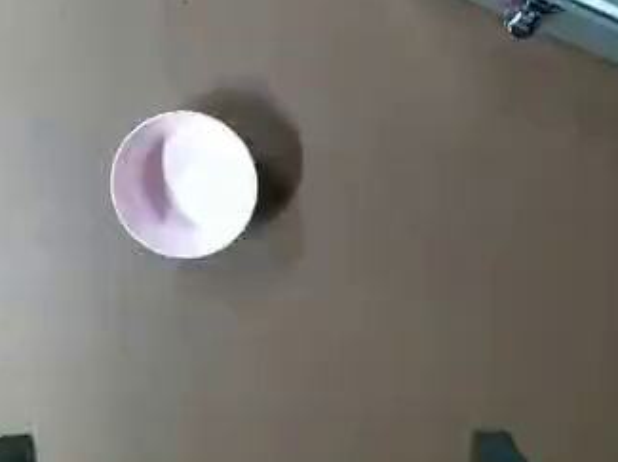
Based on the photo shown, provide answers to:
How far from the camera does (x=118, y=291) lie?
0.659 meters

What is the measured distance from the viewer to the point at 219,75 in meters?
0.622

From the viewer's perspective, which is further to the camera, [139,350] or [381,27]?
[139,350]

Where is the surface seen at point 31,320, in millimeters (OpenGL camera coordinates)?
(-250, -80, -666)

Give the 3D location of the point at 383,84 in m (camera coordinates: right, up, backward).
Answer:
(0.063, 0.125, -0.620)

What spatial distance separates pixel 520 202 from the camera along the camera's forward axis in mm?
636

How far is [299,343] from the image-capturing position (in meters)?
0.664

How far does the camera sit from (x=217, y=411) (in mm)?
677

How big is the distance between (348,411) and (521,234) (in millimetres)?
220

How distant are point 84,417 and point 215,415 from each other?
0.396 feet

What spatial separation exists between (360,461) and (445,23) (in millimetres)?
395

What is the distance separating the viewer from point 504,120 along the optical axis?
623 millimetres

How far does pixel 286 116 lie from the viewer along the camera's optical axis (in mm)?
628

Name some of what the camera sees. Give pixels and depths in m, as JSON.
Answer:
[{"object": "grey metal hinged case", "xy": [548, 18], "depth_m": 0.553}]

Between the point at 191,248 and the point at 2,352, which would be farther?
the point at 2,352

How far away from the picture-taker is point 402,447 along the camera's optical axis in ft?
2.228

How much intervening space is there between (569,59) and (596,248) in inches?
6.46
